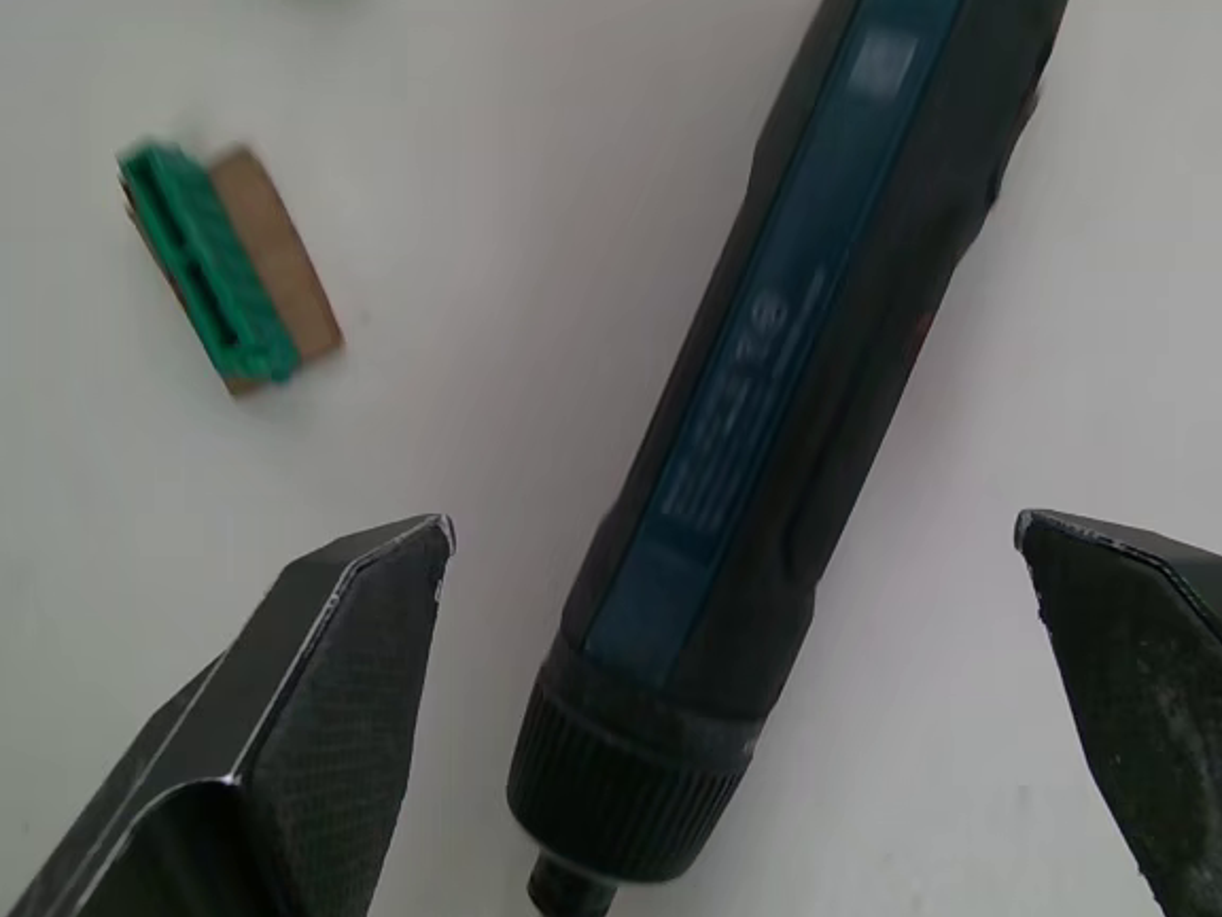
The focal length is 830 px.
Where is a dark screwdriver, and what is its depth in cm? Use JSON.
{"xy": [798, 417], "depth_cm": 12.2}
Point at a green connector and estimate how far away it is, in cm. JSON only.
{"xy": [228, 289], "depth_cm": 15.3}
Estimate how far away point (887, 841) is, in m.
0.147
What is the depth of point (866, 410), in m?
0.126
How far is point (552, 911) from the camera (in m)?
0.137
